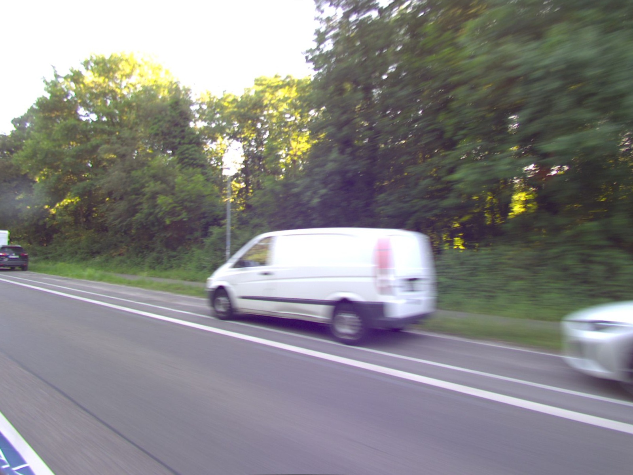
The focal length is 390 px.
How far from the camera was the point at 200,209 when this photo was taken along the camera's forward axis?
25899mm

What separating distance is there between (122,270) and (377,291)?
24.2m

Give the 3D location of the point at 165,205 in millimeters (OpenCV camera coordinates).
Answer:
(-8199, -1682, 21174)

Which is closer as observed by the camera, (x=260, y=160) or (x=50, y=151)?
(x=50, y=151)

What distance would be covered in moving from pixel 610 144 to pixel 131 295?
13.9 metres

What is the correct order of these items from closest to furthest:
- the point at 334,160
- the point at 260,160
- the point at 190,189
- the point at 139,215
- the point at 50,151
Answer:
1. the point at 334,160
2. the point at 190,189
3. the point at 139,215
4. the point at 50,151
5. the point at 260,160

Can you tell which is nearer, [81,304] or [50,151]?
[81,304]

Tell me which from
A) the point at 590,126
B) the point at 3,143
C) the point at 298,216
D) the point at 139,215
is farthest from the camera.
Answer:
the point at 3,143

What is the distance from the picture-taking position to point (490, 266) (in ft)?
38.8

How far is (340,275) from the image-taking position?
6.35 metres

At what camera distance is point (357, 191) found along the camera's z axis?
20.5 metres

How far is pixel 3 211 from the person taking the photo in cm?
3479

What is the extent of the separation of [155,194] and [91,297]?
37.7 ft

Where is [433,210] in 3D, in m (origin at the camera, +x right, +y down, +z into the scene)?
(4.32, -0.97, 14.74)

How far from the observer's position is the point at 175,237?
22464mm

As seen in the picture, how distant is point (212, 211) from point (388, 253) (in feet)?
56.1

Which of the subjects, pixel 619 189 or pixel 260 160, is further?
pixel 260 160

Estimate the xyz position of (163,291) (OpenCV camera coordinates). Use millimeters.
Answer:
(-5628, 1926, 14348)

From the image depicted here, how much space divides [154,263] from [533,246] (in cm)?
1974

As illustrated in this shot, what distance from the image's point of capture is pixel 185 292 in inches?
552

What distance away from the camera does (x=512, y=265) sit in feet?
37.8

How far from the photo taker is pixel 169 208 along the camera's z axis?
21.6 m

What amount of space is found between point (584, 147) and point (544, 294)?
13.1 feet
